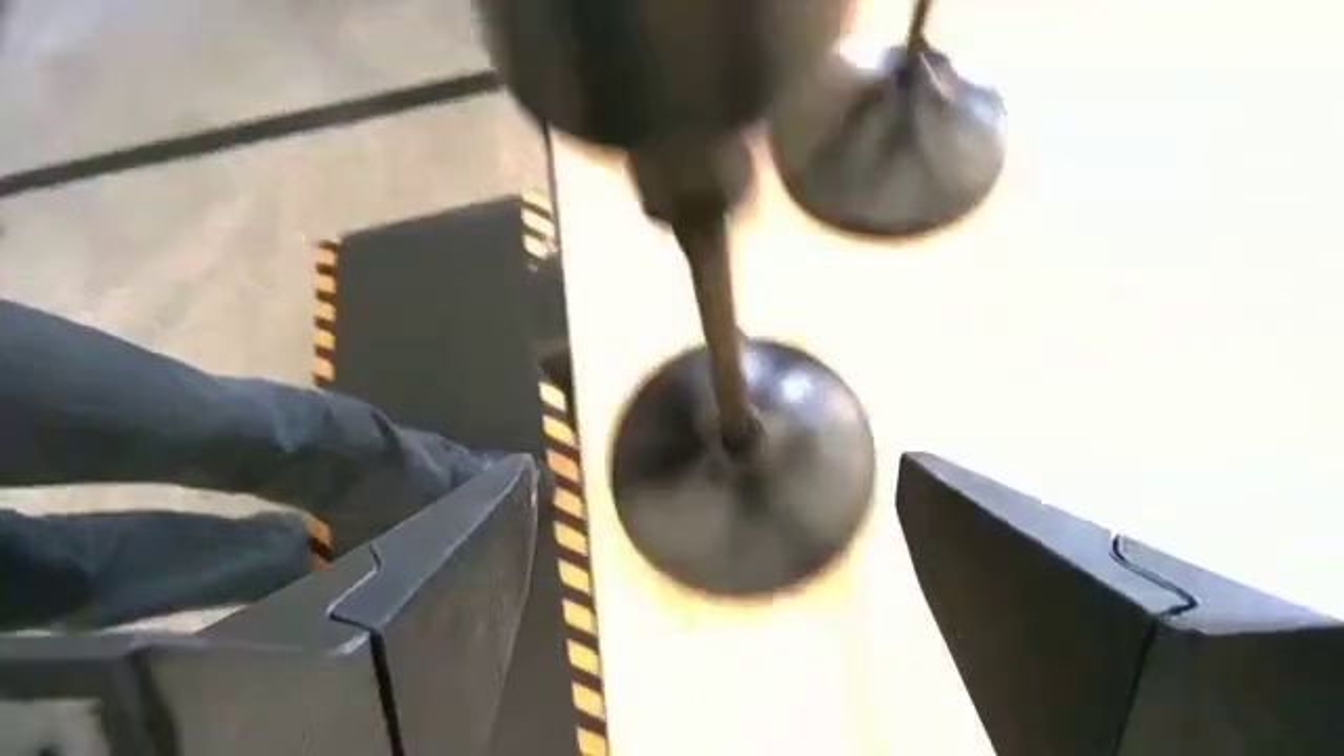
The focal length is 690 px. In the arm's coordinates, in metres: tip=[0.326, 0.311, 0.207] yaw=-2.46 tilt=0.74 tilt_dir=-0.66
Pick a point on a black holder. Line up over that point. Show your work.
Black holder: at (740, 467)
Spot straight below the gripper: (757, 532)
Gap right in the image ≈ -0.003 m
Gap up in the image ≈ 0.014 m
Image right, in the arm's axes = (cos(yaw), sin(yaw)) = (cos(-2.46), sin(-2.46)) = (-0.777, -0.630)
Image up, in the arm's axes = (-sin(yaw), cos(yaw)) = (0.630, -0.777)
Move = gap right × image right + gap up × image up = -0.003 × (-0.777, -0.630) + 0.014 × (0.630, -0.777) = (0.011, -0.009) m
New position = tip + move = (0.326, 0.311) + (0.011, -0.009) = (0.337, 0.302) m
Distance to move = √(0.011² + (-0.009)²) = 0.014 m
Lined up before moving (within 0.02 m)? 0.014 < 0.02, so yes
